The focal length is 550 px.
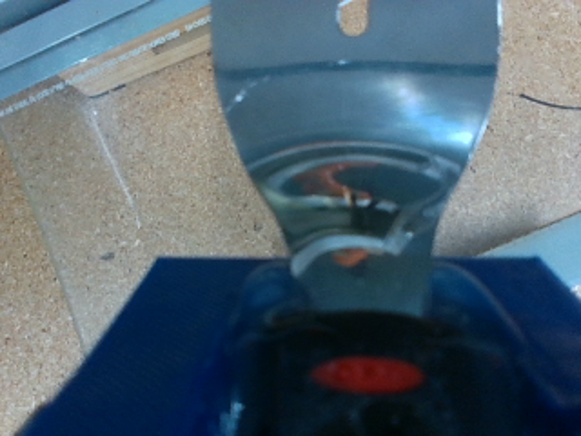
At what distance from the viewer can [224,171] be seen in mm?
278

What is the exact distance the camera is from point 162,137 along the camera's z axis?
11.17 inches

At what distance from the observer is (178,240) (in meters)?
0.28

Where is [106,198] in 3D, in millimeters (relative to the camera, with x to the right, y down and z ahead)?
(-99, -9, 284)

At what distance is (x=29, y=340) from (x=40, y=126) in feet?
0.36

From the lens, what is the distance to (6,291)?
0.28 m

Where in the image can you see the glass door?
(109, 146)

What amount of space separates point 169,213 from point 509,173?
0.17 m

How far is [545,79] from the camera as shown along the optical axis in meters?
0.26

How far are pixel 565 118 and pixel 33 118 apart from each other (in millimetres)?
265

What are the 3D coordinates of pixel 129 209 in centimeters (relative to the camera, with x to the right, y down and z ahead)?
(-8.6, -0.4, 28.2)

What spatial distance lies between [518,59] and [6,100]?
22.7 cm

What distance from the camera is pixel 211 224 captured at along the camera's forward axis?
0.905ft

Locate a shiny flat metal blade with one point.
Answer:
(354, 128)

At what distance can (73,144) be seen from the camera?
0.29 meters

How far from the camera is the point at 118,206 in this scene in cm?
28.3
